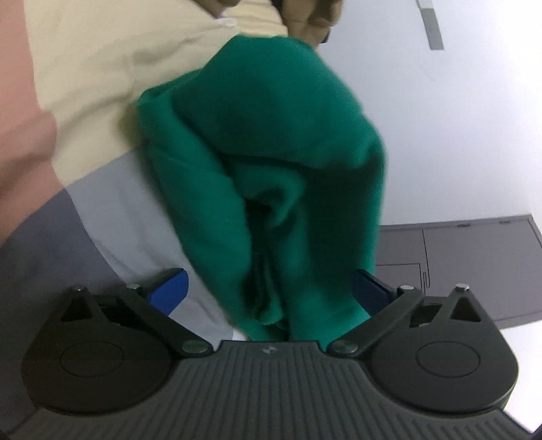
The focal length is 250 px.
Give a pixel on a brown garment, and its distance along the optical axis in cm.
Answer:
(305,13), 33.3 cm

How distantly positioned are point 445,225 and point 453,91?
1.05 metres

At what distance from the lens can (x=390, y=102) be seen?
4.131ft

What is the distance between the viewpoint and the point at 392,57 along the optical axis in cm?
106.0

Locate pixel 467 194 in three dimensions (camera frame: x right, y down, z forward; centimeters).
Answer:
(140.6, -19.3, 145.1)

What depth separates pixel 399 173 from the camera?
1.57m

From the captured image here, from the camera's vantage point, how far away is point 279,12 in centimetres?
33.4

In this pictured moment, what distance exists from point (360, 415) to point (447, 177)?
6.089 ft

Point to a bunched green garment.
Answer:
(271, 135)

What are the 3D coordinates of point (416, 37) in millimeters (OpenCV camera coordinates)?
(750, -965, 915)

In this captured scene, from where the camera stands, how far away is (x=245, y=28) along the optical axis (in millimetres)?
238

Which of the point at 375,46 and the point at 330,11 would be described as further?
the point at 375,46

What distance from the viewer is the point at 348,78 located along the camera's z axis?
125.5 centimetres

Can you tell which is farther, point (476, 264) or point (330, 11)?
point (476, 264)

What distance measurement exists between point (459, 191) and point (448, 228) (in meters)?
0.33

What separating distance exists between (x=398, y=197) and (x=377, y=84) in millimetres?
844

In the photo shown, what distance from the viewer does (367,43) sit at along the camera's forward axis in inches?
41.68

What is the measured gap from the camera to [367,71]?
46.62 inches

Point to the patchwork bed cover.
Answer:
(101, 50)

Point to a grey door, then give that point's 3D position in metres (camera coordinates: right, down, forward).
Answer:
[474,264], at (1.384, 0.303, 1.333)

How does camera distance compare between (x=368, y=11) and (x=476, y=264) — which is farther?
(x=476, y=264)
